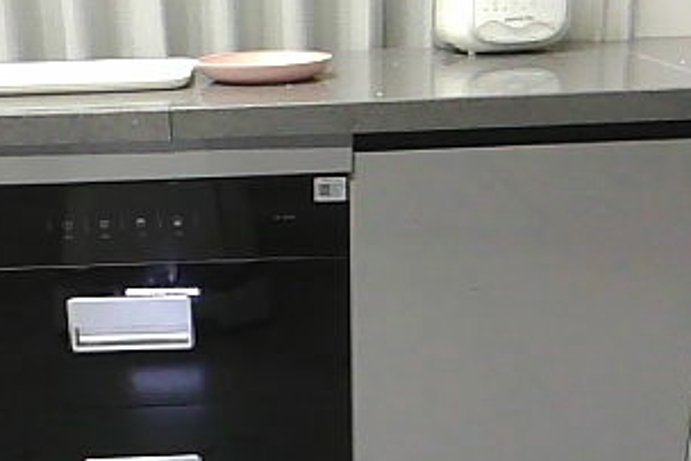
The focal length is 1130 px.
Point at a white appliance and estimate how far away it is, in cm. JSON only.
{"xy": [501, 1], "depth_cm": 171.1}
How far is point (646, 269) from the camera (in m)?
1.442
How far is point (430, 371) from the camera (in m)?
1.485
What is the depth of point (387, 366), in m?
1.483
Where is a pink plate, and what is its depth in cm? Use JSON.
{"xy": [260, 66], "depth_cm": 153.3}
